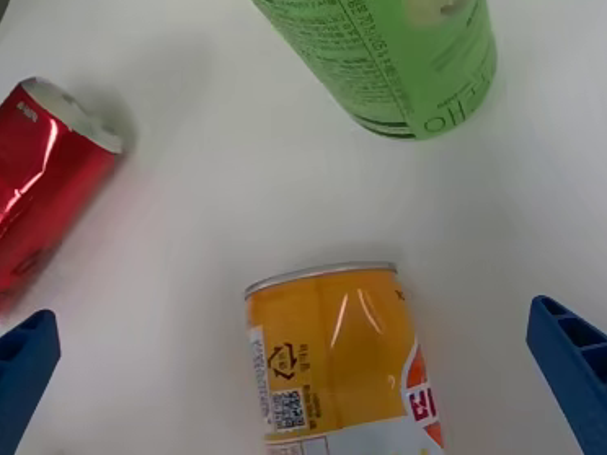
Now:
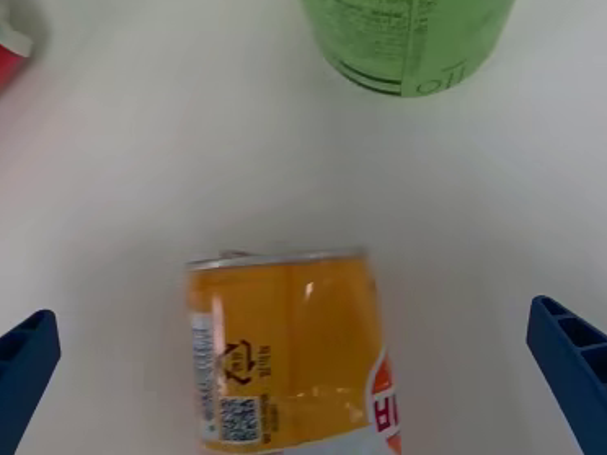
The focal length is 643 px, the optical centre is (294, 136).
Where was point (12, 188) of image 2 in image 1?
[116, 262]
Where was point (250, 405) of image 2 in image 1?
[295, 395]
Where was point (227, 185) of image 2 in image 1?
[284, 235]
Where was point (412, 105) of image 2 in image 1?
[431, 146]
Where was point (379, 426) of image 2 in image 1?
[416, 416]
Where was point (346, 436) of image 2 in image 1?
[384, 422]
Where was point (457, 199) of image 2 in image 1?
[481, 221]
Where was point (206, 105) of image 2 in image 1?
[262, 172]
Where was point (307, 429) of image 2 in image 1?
[346, 415]
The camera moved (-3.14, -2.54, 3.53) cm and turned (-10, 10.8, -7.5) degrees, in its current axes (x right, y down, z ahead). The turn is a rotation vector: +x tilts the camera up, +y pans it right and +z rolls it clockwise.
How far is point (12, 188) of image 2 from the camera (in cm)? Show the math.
Same point in image 1: (116, 262)
Lens distortion: small
With the camera's turn undone = (116, 262) rotated by (10, -10.8, 7.5) degrees = (-28, 119)
Shift in y = 119 - 188 = -69 px
Pixels from centre = 119 - 136 = -17 px
Depth = (focal length · move down - pixels from centre · move ahead) / shift = (643 · (-2.54) - (-17) · 3.53) / (-69) = (-1633.22 - (-60.01)) / (-69) = -1573.21 / (-69) = 22.8 cm
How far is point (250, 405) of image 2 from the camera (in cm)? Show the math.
Same point in image 1: (295, 395)
Lens distortion: small
With the camera's turn undone = (295, 395) rotated by (10, -10.8, 7.5) degrees = (150, 266)
Shift in y = 266 - 405 = -139 px
Pixels from centre = 266 - 136 = 130 px
Depth = (focal length · move down - pixels from centre · move ahead) / shift = (643 · (-2.54) - 130 · 3.53) / (-139) = (-1633.22 - 458.9) / (-139) = -2092.12 / (-139) = 15.1 cm
